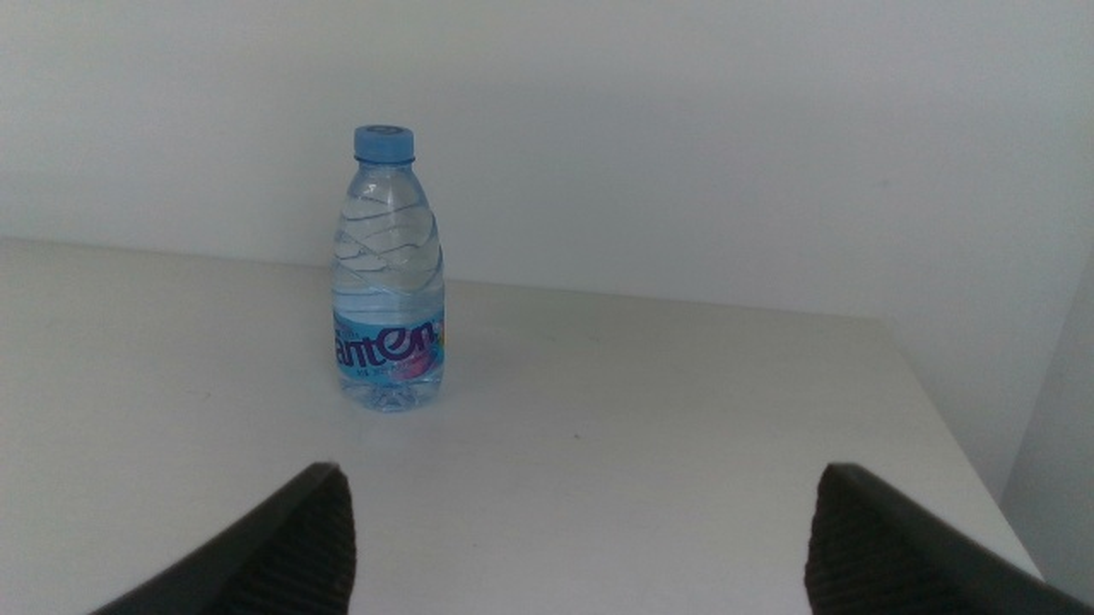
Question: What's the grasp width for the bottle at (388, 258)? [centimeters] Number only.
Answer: 6.4

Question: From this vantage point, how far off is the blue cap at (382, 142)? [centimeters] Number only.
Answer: 42.8

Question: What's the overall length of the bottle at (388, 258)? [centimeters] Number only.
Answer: 17.1

